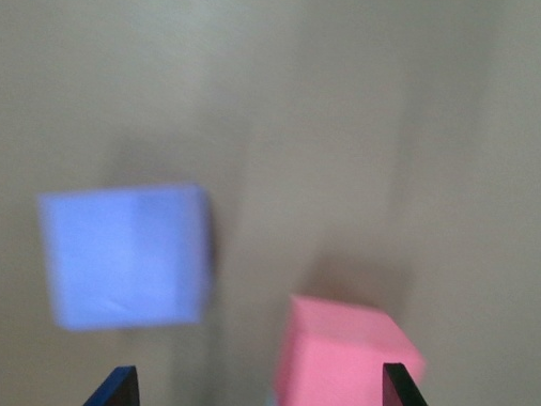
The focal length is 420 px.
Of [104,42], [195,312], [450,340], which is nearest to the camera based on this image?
[195,312]

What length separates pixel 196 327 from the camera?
0.24 m

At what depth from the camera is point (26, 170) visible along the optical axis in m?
0.24

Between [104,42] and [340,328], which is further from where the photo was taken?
[104,42]

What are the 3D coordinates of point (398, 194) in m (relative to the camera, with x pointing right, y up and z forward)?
(0.077, 0.005, 0.245)

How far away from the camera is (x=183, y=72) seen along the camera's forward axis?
235 mm

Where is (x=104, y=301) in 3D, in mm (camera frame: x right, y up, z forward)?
(-72, -43, 181)

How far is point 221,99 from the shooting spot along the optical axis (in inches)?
9.33

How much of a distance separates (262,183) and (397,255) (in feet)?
0.31

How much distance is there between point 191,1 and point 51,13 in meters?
0.07

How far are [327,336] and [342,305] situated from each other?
63 millimetres

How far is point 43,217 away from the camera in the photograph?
9.46 inches

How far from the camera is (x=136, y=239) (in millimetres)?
179

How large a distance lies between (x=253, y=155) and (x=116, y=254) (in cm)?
9.7

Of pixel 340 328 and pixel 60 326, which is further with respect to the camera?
pixel 60 326

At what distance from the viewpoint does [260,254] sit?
24.6 cm

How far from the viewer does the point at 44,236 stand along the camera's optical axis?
0.24 metres

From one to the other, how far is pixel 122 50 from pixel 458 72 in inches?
7.51

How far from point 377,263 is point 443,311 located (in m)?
0.05

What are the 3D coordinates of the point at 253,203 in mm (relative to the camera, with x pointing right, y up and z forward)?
(-9, -1, 243)

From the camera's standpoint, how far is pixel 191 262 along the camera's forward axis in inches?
7.29

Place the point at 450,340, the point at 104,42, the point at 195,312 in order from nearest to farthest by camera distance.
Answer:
the point at 195,312, the point at 104,42, the point at 450,340

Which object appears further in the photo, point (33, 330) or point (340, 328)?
point (33, 330)
